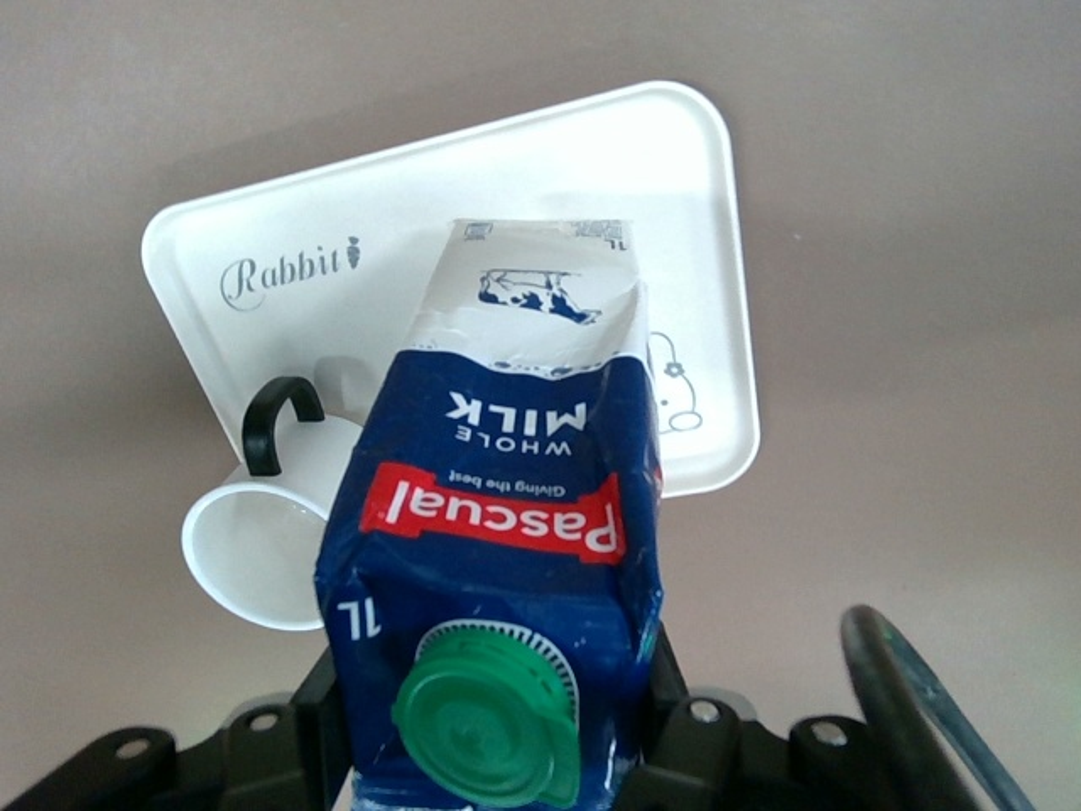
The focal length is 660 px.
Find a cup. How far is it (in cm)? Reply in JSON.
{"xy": [254, 533], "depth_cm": 37.5}
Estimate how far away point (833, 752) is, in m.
0.10
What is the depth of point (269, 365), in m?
0.38
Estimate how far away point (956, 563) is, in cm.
40.3
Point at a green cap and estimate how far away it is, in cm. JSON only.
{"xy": [482, 713], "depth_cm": 11.2}
